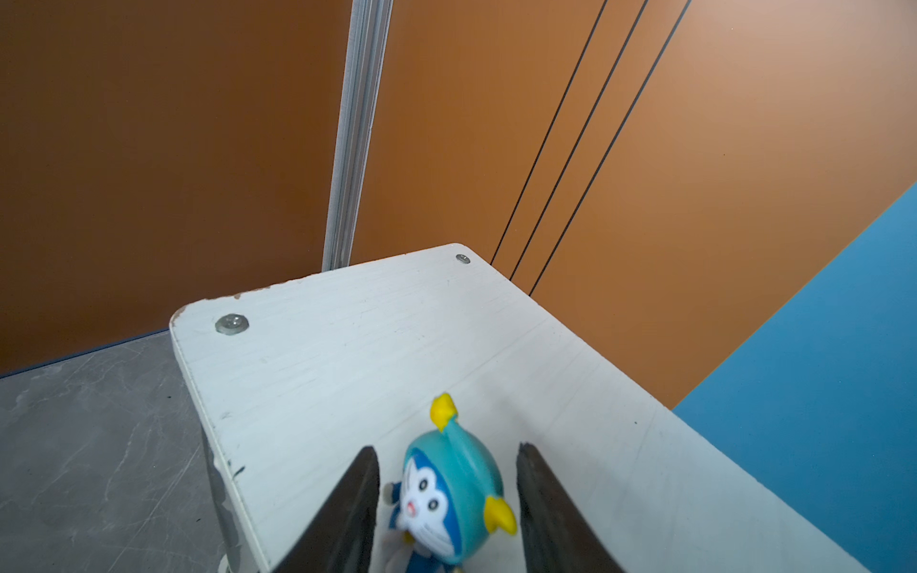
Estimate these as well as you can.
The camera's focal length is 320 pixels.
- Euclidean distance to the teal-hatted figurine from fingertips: 0.7 inches
